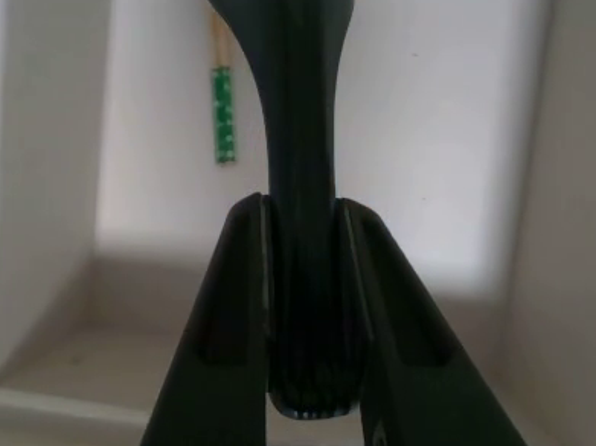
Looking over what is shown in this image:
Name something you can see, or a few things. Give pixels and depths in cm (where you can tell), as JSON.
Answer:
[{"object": "open drawer", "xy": [450, 136], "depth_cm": 38.9}, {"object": "black utensil handle", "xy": [291, 78]}]

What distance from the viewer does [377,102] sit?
1.276ft

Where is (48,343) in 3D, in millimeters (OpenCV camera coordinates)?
(-175, 85, 335)

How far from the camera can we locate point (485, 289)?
1.313 ft

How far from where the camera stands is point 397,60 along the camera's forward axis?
384mm

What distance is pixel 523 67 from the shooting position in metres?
0.38

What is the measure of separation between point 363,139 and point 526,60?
0.13 metres

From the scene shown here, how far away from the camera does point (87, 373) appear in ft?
1.06

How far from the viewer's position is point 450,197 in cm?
39.4

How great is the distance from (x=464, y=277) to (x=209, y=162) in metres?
0.22

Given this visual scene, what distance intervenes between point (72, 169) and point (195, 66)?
0.410 feet

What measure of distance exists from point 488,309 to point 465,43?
206 millimetres

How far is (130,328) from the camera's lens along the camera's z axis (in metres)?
0.41

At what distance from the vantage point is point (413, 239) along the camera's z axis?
0.40 m

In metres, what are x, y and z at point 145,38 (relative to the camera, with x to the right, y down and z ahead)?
(-0.119, -0.143, 0.380)
